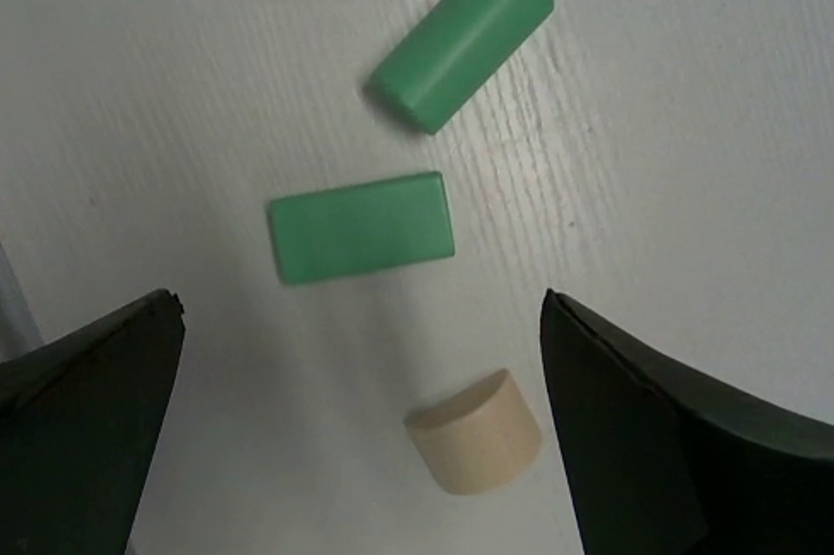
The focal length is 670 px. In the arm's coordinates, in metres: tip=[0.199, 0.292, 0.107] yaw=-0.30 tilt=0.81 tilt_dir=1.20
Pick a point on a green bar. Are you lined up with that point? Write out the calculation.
Green bar: at (390, 222)
Where the gripper would land if it went straight down: (353, 261)
Offset right in the picture ~ 0.013 m
Offset up in the picture ~ 0.013 m
Picture right, in the arm's axes = (cos(yaw), sin(yaw)) = (cos(-0.30), sin(-0.30)) = (0.955, -0.296)
Picture up, in the arm's axes = (-sin(yaw), cos(yaw)) = (0.296, 0.955)
Move = offset right * picture right + offset up * picture up = 0.013 * (0.955, -0.296) + 0.013 * (0.296, 0.955) = (0.016, 0.009) m
Target = tip + move = (0.199, 0.292) + (0.016, 0.009) = (0.215, 0.301) m
Distance to move = sqrt(0.016**2 + 0.009**2) = 0.018 m
Lined up (within 0.02 m)? 0.018 < 0.02, so yes
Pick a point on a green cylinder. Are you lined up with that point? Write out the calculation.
Green cylinder: at (499, 0)
Where the gripper would land if it went straight down: (353, 261)
Offset right in the picture ~ 0.045 m
Offset up in the picture ~ 0.084 m
Picture right, in the arm's axes = (cos(yaw), sin(yaw)) = (cos(-0.30), sin(-0.30)) = (0.955, -0.296)
Picture up, in the arm's axes = (-sin(yaw), cos(yaw)) = (0.296, 0.955)
Move = offset right * picture right + offset up * picture up = 0.045 * (0.955, -0.296) + 0.084 * (0.296, 0.955) = (0.068, 0.067) m
Target = tip + move = (0.199, 0.292) + (0.068, 0.067) = (0.267, 0.359) m
Distance to move = sqrt(0.068**2 + 0.067**2) = 0.095 m
Lined up (within 0.02 m)? 0.095 >= 0.02, so no
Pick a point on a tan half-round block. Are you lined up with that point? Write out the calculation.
Tan half-round block: at (477, 439)
Where the gripper would land if it went straight down: (353, 261)
Offset right in the picture ~ 0.043 m
Offset up in the picture ~ -0.062 m
Picture right, in the arm's axes = (cos(yaw), sin(yaw)) = (cos(-0.30), sin(-0.30)) = (0.955, -0.296)
Picture up, in the arm's axes = (-sin(yaw), cos(yaw)) = (0.296, 0.955)
Move = offset right * picture right + offset up * picture up = 0.043 * (0.955, -0.296) + (-0.062) * (0.296, 0.955) = (0.023, -0.072) m
Target = tip + move = (0.199, 0.292) + (0.023, -0.072) = (0.222, 0.220) m
Distance to move = sqrt(0.023**2 + (-0.072)**2) = 0.076 m
Lined up (within 0.02 m)? 0.076 >= 0.02, so no
